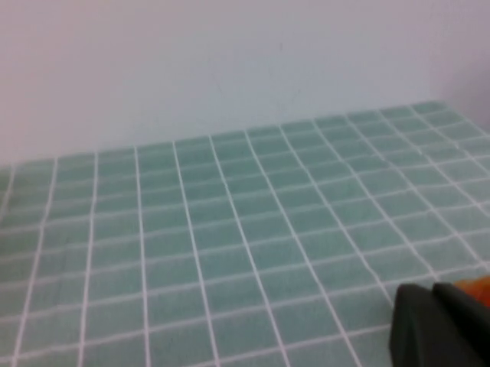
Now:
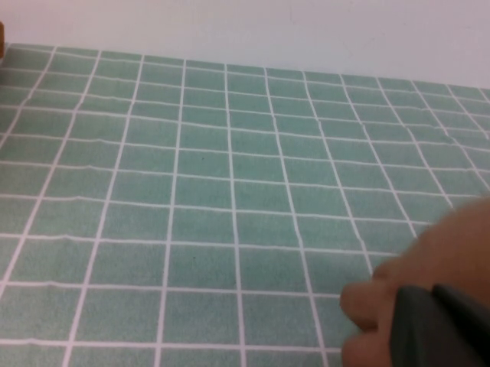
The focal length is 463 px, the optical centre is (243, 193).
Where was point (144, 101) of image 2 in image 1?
[104, 197]
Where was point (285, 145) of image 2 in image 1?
[239, 207]
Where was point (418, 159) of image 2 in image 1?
[360, 190]
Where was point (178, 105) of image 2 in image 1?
[136, 193]
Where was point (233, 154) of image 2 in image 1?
[194, 227]
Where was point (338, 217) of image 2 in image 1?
[296, 265]
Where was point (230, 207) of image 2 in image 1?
[197, 281]
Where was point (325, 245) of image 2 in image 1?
[289, 295]
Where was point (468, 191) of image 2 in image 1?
[410, 210]
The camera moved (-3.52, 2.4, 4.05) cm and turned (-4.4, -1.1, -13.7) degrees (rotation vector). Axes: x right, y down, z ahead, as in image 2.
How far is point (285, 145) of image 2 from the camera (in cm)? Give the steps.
In image 1: (239, 207)
Lens distortion: small
Corrected for the turn = (239, 207) rotated by (4.4, 1.1, 13.7) degrees = (249, 171)
Shift in x = 249 - 285 = -36 px
Pixels from centre = 249 - 243 = 6 px
Depth = (focal length · move right - pixels from centre · move ahead) / shift = (463 · (-3.52) - 6 · 4.05) / (-36) = (-1629.76 - 24.3) / (-36) = -1654.06 / (-36) = 45.9 cm
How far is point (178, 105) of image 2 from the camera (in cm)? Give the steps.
In image 1: (136, 193)
Lens distortion: small
Corrected for the turn = (136, 193) rotated by (4.4, 1.1, 13.7) degrees = (152, 133)
Shift in y = 133 - 105 = 28 px
Pixels from centre = 133 - 193 = -60 px
Depth = (focal length · move down - pixels from centre · move ahead) / shift = (463 · 2.4 - (-60) · 4.05) / 28 = (1111.2 - (-243)) / 28 = 1354.2 / 28 = 48.4 cm
